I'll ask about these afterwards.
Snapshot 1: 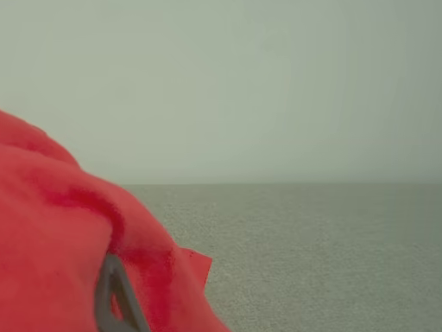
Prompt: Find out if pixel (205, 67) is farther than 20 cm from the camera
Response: yep

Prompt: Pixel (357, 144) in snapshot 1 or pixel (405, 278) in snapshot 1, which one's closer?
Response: pixel (405, 278) in snapshot 1

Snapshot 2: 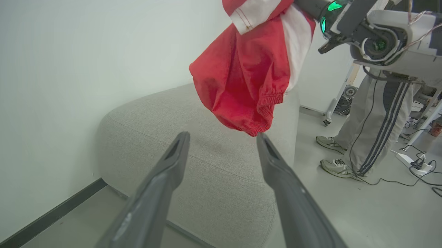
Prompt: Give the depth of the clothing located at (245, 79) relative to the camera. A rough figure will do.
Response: around 27 cm

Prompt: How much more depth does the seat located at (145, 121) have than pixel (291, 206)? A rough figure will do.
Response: around 37 cm

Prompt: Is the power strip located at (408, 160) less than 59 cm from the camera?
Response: nope

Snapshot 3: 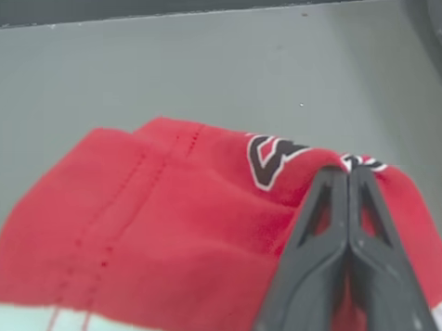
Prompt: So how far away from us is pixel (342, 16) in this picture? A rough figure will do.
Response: around 61 cm

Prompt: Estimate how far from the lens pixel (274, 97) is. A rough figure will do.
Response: around 54 cm

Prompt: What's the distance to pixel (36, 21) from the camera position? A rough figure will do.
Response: around 55 cm

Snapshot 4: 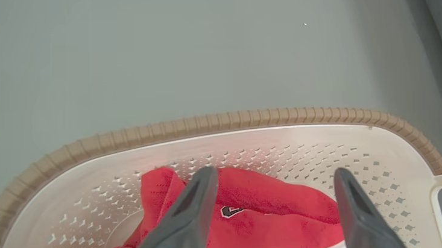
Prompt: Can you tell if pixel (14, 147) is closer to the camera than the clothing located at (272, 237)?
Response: nope

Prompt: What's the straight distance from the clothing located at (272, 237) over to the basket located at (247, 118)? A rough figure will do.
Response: around 8 cm

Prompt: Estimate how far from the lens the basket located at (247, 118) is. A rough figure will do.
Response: around 18 cm

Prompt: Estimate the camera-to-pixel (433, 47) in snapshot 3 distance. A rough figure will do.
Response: around 59 cm

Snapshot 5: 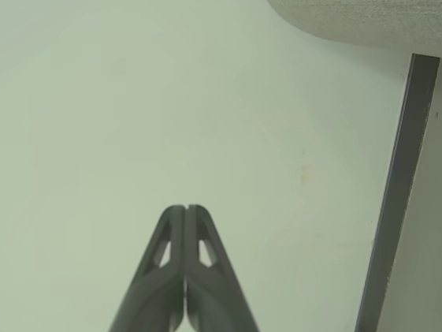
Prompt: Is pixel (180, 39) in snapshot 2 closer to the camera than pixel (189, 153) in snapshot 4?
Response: nope

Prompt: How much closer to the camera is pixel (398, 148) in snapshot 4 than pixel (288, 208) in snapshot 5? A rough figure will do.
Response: 46 cm

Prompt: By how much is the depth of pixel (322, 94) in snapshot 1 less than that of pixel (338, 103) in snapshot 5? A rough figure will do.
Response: 16 cm

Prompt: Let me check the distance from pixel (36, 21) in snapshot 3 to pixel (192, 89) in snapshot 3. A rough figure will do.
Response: around 18 cm

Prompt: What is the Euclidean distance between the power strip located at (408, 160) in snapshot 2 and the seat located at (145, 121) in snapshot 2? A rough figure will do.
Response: around 177 cm

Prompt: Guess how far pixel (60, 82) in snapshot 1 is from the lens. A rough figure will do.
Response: around 35 cm

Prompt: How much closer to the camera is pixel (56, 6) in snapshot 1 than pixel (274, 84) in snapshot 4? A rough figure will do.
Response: 5 cm

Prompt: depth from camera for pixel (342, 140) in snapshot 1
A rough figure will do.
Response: around 52 cm

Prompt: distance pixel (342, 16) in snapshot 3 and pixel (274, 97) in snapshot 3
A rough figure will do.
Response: around 18 cm

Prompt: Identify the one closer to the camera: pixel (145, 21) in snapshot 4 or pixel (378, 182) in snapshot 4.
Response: pixel (378, 182) in snapshot 4

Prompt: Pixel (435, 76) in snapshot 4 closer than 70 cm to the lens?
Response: yep

